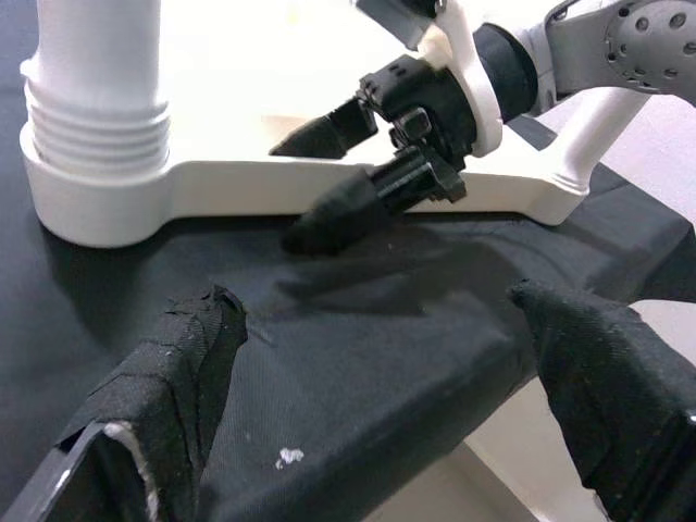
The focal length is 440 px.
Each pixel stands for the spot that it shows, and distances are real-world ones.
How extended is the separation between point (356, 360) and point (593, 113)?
0.298 m

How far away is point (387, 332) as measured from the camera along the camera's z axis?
0.220 metres

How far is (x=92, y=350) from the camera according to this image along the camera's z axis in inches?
6.26

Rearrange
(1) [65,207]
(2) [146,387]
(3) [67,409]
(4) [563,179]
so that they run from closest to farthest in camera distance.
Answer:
(2) [146,387] < (3) [67,409] < (1) [65,207] < (4) [563,179]

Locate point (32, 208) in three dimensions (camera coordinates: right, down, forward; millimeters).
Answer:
(-140, -22, 193)

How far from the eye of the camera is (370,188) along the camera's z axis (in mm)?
216

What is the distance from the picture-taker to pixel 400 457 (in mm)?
194

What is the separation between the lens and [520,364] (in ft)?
0.849

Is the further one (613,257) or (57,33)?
(613,257)

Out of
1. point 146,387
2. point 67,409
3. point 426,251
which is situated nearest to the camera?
point 146,387

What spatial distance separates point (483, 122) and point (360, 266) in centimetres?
9.7

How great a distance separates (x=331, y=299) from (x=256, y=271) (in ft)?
0.129

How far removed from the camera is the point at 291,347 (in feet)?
0.628

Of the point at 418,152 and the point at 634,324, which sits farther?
the point at 418,152

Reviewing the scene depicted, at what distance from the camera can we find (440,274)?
268 millimetres

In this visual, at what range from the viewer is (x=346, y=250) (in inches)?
9.77

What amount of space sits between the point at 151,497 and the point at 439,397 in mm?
162

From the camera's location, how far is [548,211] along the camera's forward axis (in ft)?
1.238

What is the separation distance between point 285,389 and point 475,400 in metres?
0.110

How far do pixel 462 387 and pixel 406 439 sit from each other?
0.044 meters

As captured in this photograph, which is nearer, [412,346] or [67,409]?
[67,409]

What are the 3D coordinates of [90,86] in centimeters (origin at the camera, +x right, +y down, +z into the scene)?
(-9.6, -6.4, 16.3)

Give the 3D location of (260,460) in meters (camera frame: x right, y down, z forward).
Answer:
(-0.031, 0.070, 0.153)
